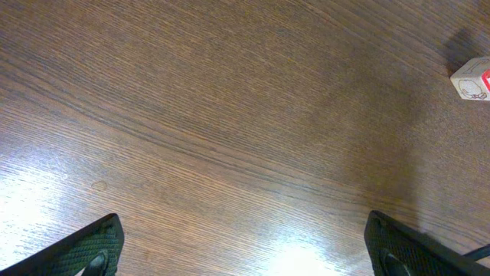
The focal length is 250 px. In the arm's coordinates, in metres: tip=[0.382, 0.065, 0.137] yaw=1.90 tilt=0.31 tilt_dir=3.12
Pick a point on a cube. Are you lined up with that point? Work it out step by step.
Cube: pixel (470, 79)
Going straight down, the gripper lands at: (228, 147)
Error right in the image ≈ 0.227 m
Error up in the image ≈ 0.067 m
Image right, in the arm's axes = (cos(yaw), sin(yaw)) = (cos(1.90), sin(1.90)) = (-0.323, 0.946)
Image up, in the arm's axes = (-sin(yaw), cos(yaw)) = (-0.946, -0.323)
Move = error right × image right + error up × image up = 0.227 × (-0.323, 0.946) + 0.067 × (-0.946, -0.323) = (-0.137, 0.193) m
Goal = tip + move = (0.382, 0.065) + (-0.137, 0.193) = (0.245, 0.258) m
Distance to move = √((-0.137)² + 0.193²) = 0.237 m
Lined up (within 0.02 m)? 0.237 ≥ 0.02, so no
